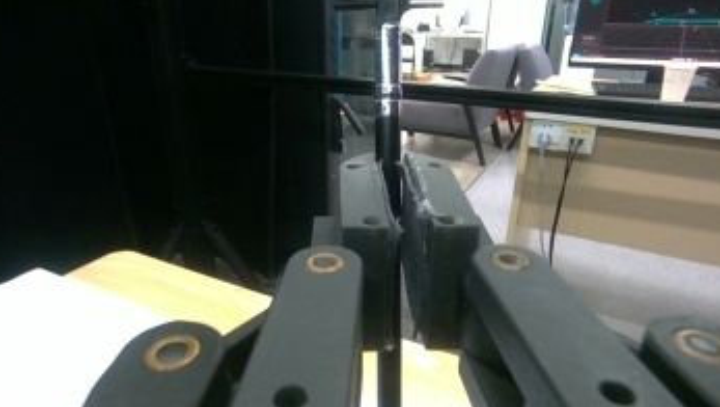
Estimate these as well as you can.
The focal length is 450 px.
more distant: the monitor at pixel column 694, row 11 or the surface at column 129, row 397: the monitor at pixel column 694, row 11
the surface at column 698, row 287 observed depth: 1.8 m
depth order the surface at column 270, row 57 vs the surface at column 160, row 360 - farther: the surface at column 270, row 57
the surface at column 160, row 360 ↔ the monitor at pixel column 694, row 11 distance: 1.8 m
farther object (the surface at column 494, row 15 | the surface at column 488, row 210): the surface at column 494, row 15
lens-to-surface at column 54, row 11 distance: 1.1 m
